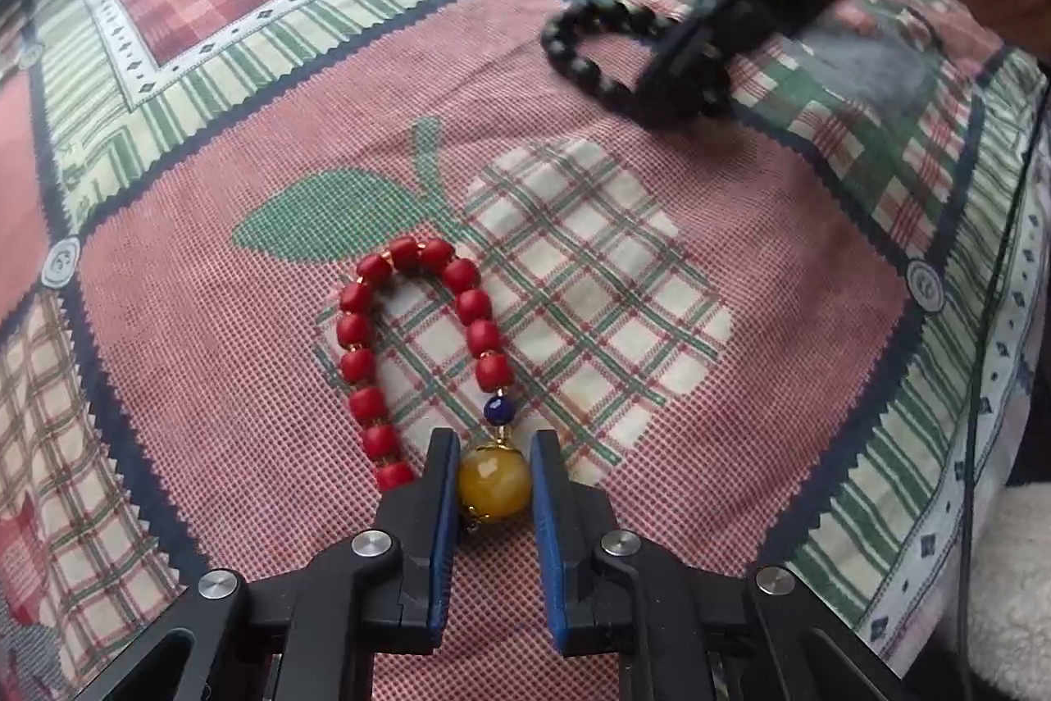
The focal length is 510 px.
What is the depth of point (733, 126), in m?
0.169
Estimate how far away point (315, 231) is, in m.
0.152
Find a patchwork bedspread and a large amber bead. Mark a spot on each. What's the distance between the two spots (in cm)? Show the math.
Patchwork bedspread: at (291, 66), depth ≈ 18.4 cm
Large amber bead: at (492, 473), depth ≈ 11.2 cm
Difference across the image ≈ 16.6 cm
Depth difference = 18.4 - 11.2 = 7.2 cm
Total distance = sqrt(difference across the image^2 + depth difference^2) = sqrt(16.6^2 + 7.2^2) = 18.1 cm
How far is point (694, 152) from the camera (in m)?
0.164
